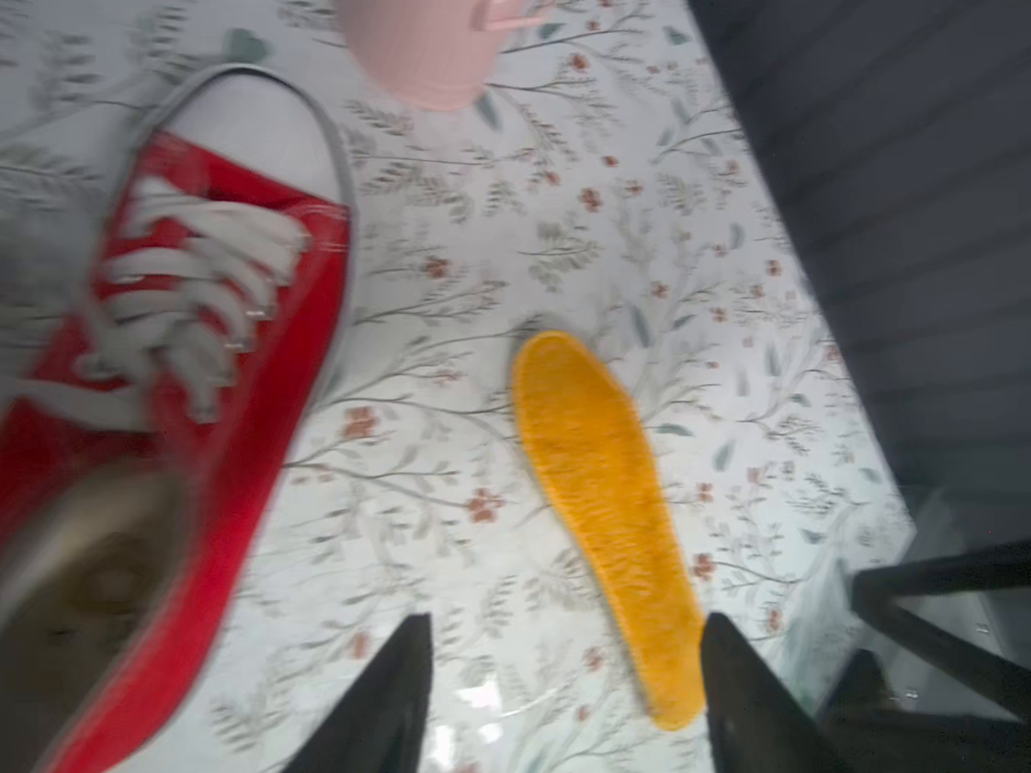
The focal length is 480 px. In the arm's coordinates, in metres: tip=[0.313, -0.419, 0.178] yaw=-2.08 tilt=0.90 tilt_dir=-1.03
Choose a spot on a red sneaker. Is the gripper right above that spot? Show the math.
Red sneaker: pixel (137, 448)
Going straight down, the gripper lands at: (382, 566)
Error right in the image ≈ -0.088 m
Error up in the image ≈ 0.040 m
Image right, in the arm's axes = (cos(yaw), sin(yaw)) = (cos(-2.08), sin(-2.08)) = (-0.487, -0.873)
Image up, in the arm's axes = (-sin(yaw), cos(yaw)) = (0.873, -0.487)
Move = error right · image right + error up · image up = -0.088 · (-0.487, -0.873) + 0.040 · (0.873, -0.487) = (0.078, 0.057) m
New position = tip + move = (0.313, -0.419) + (0.078, 0.057) = (0.391, -0.362) m
Distance to move = √(0.078² + 0.057²) = 0.097 m
Lined up (within 0.02 m)? 0.097 ≥ 0.02, so no
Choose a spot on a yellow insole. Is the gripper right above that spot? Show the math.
Yellow insole: pixel (588, 451)
Going straight down, the gripper lands at: (382, 566)
Error right in the image ≈ 0.107 m
Error up in the image ≈ 0.055 m
Image right, in the arm's axes = (cos(yaw), sin(yaw)) = (cos(-2.08), sin(-2.08)) = (-0.487, -0.873)
Image up, in the arm's axes = (-sin(yaw), cos(yaw)) = (0.873, -0.487)
Move = error right · image right + error up · image up = 0.107 · (-0.487, -0.873) + 0.055 · (0.873, -0.487) = (-0.004, -0.120) m
New position = tip + move = (0.313, -0.419) + (-0.004, -0.120) = (0.309, -0.539) m
Distance to move = √((-0.004)² + (-0.120)²) = 0.120 m
Lined up (within 0.02 m)? 0.120 ≥ 0.02, so no
